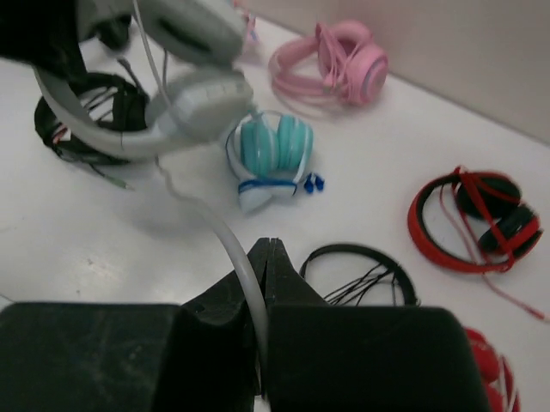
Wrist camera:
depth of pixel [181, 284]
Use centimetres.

45.0 cm, roughly.

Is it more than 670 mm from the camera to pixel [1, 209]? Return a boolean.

false

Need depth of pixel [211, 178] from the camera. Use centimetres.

53.6 cm or so.

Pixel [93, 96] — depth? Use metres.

Somewhere near 0.569 m.

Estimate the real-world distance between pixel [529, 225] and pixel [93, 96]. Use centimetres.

~71.3 cm

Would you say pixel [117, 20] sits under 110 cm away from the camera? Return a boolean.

true

